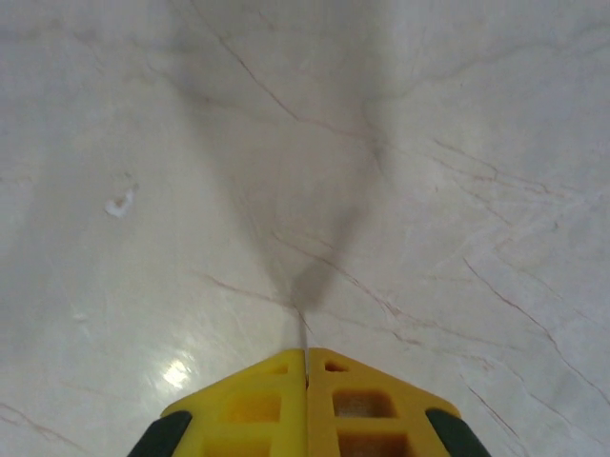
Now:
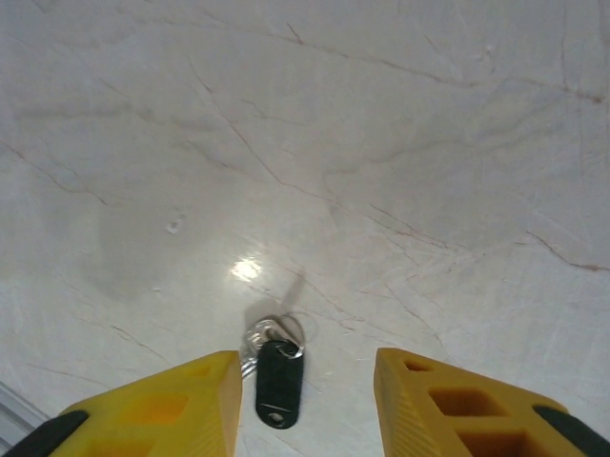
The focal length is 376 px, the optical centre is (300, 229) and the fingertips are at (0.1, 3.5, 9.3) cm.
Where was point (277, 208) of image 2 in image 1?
[292, 159]
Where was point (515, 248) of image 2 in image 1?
out of view
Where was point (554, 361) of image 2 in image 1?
out of view
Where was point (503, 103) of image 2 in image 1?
out of view
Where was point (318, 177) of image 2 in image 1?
[355, 107]
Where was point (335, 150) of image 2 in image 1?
[379, 68]
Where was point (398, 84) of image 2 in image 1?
out of view
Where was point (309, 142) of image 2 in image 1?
[340, 58]
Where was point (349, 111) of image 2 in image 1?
[396, 13]
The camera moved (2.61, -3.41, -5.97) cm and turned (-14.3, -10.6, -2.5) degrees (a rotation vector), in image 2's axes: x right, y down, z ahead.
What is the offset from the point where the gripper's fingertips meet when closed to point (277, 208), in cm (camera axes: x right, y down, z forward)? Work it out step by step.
Match in image 1: (292, 159)
Lens distortion: small
With the camera's turn undone = (292, 159) rotated by (14.3, 10.6, 2.5) degrees = (370, 54)
Disparity in y = 54 - 208 = -154 px
Pixels from centre = 54 - 229 = -175 px
Depth = (focal length × move down - pixels from centre × move ahead) / disparity = (376 × (-3.41) - (-175) × (-5.97)) / (-154) = (-1282.16 - 1044.75) / (-154) = -2326.91 / (-154) = 15.1 cm
Right of the camera = (x - centre x) × depth / focal length = (277 - 300) × 15.1 / 376 = -0.9 cm
Down from the camera = (y - centre y) × depth / focal length = (208 - 229) × 15.1 / 376 = -0.8 cm
Offset = (right, down, depth) - fingertips = (-0.9, -0.8, 15.1) - (0.1, 3.5, 9.3) = (-1.0, -4.3, 5.8) cm
Between the fingers? no
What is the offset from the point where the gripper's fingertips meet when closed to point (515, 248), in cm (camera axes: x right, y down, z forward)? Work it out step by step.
Match in image 1: out of view, so can't triangulate
Depth by eye ≈ 13.0 cm
Right of the camera = (x - centre x) × depth / focal length = (515 - 300) × 13.0 / 376 = 7.4 cm
Down from the camera = (y - centre y) × depth / focal length = (248 - 229) × 13.0 / 376 = 0.7 cm
Offset = (right, down, depth) - fingertips = (7.4, 0.7, 13.0) - (0.1, 3.5, 9.3) = (7.3, -2.8, 3.7) cm
Between the fingers? no
